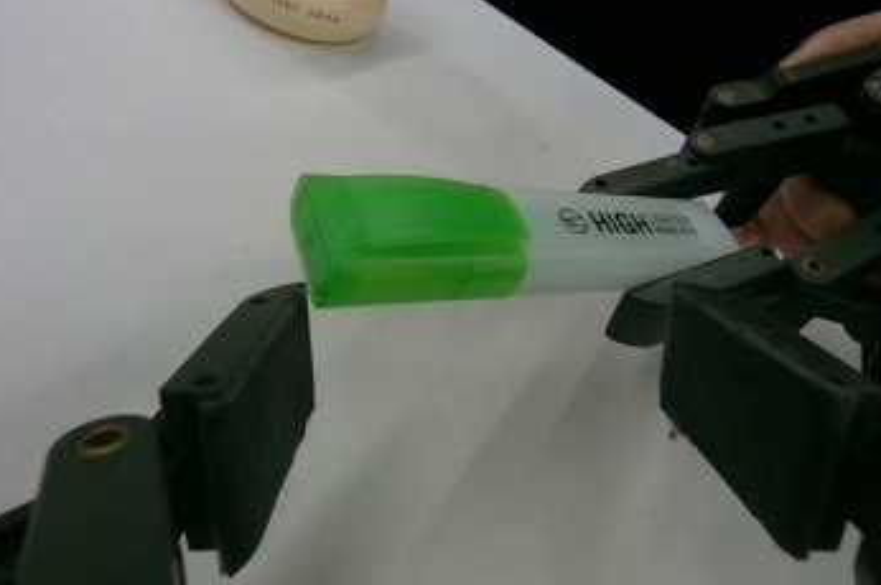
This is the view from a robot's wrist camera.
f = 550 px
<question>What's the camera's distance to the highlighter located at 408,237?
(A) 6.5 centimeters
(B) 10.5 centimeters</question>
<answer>B</answer>
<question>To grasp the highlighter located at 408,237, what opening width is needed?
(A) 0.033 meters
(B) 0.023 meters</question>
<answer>B</answer>
